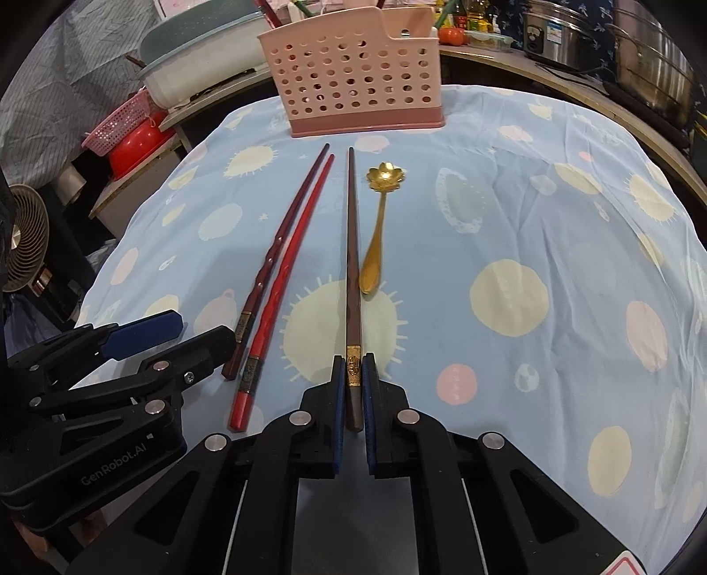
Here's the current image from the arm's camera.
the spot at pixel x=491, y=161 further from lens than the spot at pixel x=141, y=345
yes
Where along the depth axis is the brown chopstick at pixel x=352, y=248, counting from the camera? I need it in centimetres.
Around 16.7 centimeters.
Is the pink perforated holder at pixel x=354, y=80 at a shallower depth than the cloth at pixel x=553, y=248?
no
